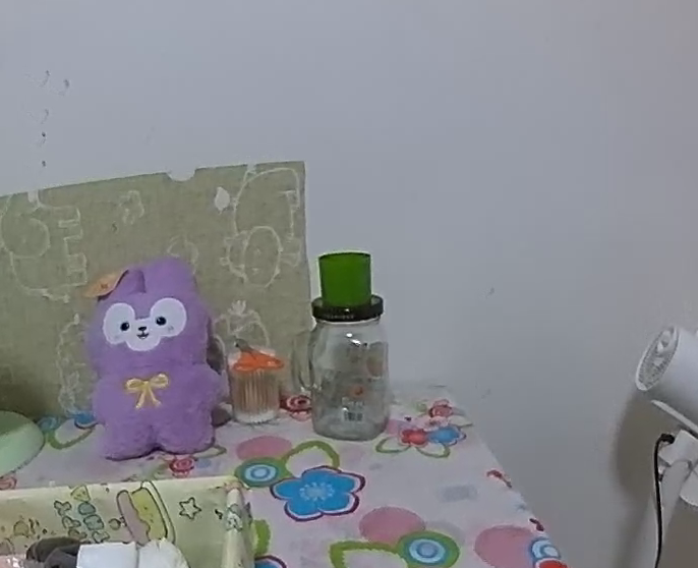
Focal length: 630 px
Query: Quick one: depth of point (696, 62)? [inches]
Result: around 29.8 in
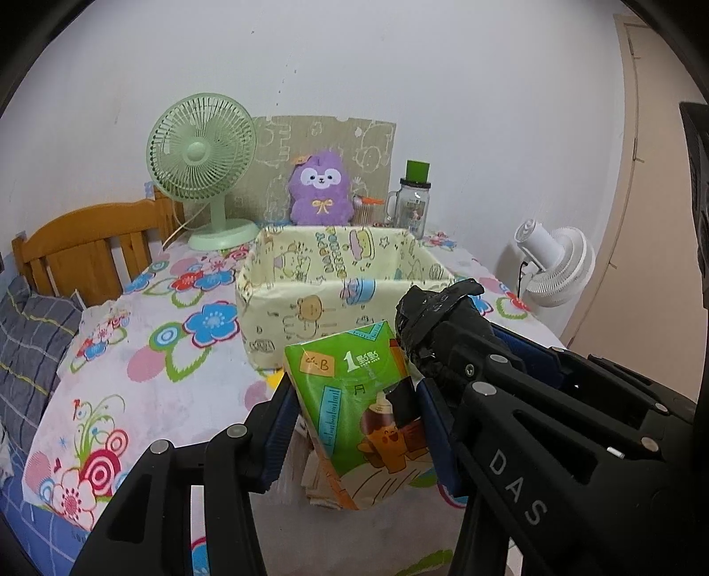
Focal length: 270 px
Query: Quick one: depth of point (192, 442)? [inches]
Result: around 7.1 in
